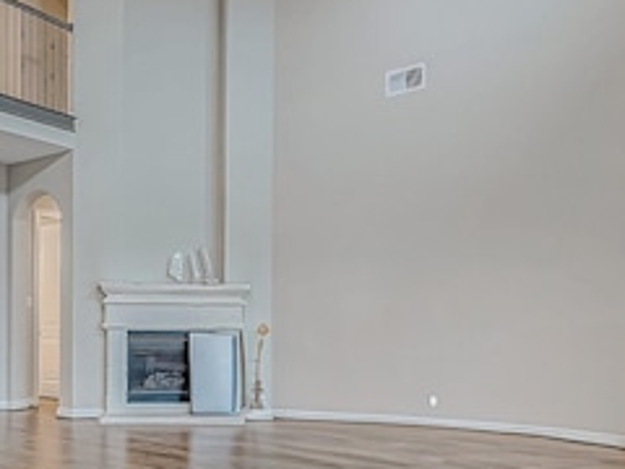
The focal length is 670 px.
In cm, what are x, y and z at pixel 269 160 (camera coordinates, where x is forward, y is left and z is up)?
(776, 56, 80)

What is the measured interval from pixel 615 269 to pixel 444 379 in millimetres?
1709

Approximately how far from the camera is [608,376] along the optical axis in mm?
6235

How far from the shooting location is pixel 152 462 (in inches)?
188

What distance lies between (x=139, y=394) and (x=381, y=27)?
4585 mm

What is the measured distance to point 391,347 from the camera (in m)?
7.03

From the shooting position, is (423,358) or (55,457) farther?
(423,358)

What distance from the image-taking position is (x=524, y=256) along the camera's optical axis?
6.63 meters

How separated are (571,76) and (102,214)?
4.62 meters

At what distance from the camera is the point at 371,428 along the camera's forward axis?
21.9 ft

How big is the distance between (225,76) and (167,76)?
2.18 ft

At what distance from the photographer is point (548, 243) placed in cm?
657

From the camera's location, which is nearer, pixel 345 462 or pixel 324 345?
pixel 345 462

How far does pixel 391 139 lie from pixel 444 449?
3151mm

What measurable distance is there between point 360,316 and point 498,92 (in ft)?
8.03

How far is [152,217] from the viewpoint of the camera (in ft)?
24.8

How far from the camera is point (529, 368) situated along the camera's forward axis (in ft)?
21.3

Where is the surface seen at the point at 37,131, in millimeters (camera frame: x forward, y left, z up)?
(6677, 2869, 1064)

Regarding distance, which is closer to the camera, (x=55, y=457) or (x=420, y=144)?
(x=55, y=457)

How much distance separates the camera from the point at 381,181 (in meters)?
7.29

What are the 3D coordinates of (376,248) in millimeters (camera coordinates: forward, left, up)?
(7206, -566, -187)
